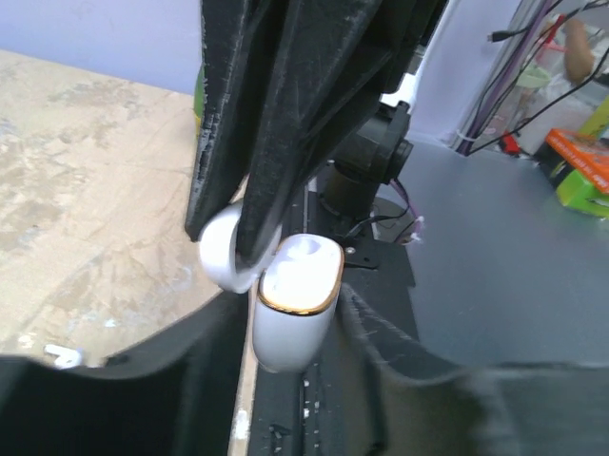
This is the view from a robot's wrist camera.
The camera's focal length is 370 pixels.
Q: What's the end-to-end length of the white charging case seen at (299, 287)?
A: Approximately 4.5 centimetres
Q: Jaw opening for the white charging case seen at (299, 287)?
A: Approximately 2.3 centimetres
